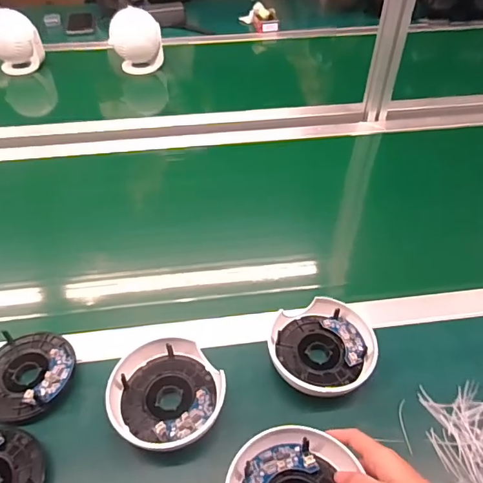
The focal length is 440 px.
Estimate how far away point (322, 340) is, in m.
0.47
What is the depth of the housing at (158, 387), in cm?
45.4
